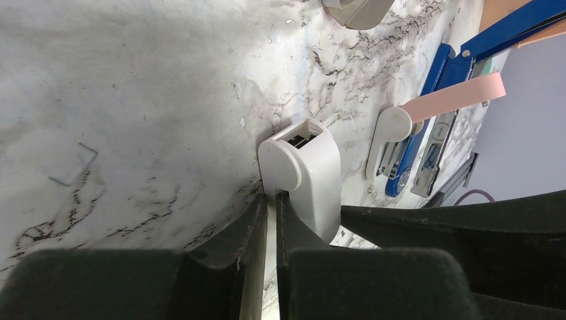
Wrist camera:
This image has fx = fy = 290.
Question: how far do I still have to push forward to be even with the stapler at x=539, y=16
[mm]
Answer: 145 mm

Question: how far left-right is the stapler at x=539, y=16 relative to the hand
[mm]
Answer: right 203 mm

